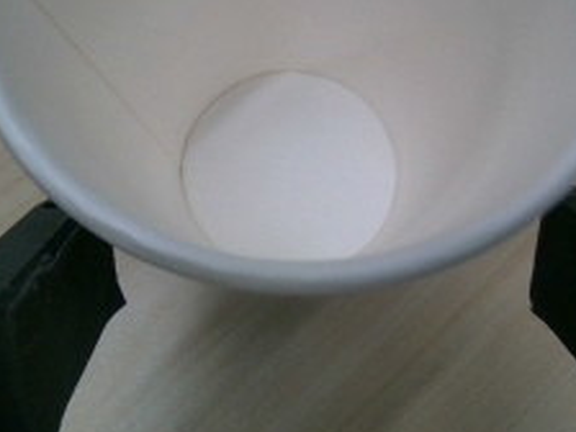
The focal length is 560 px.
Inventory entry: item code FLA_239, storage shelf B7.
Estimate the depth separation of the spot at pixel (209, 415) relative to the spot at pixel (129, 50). approx. 30 mm
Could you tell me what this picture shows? It looks down into an empty white paper cup above a light wood-grain surface, with a dark gripper finger on each side.
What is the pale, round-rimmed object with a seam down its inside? A paper cup
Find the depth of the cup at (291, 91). approx. 159 mm
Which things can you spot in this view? A paper cup, two dark gripper fingers, a wood-grain surface
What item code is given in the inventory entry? The item code is FLA_239.
